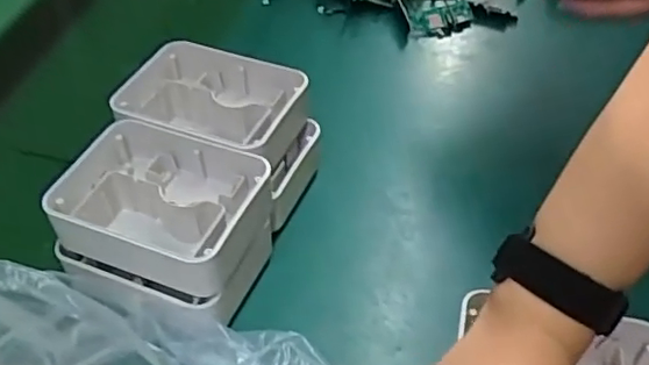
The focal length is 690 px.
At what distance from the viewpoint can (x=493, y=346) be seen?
33.3 cm

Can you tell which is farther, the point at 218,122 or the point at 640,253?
the point at 218,122

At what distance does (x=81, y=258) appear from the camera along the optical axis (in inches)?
18.06

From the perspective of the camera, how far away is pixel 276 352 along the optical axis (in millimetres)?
411

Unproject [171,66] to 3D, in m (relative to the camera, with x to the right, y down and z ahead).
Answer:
(-0.124, -0.094, 0.560)

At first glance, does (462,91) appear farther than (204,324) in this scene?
Yes

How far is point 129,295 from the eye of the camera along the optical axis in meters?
0.45

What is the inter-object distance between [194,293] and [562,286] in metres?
0.22

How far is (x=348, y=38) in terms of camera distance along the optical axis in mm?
699

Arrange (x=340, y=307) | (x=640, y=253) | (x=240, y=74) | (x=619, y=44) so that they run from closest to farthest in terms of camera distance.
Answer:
(x=640, y=253) → (x=340, y=307) → (x=240, y=74) → (x=619, y=44)

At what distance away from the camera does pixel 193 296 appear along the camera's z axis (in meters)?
0.44

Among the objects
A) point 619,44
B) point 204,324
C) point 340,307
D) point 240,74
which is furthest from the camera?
point 619,44

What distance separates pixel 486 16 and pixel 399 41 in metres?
0.11

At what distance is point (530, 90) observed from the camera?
69.9 centimetres

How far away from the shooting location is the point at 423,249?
0.53 meters

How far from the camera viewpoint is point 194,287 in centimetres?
43.6

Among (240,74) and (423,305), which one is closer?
(423,305)

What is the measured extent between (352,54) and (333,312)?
30.7cm

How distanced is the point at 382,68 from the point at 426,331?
0.30 metres

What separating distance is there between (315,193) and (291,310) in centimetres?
11.3

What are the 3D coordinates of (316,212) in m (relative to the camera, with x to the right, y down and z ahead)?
(-0.006, 0.023, 0.542)

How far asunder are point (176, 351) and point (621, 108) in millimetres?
297

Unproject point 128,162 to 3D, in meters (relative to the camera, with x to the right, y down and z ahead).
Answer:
(-0.143, -0.015, 0.504)
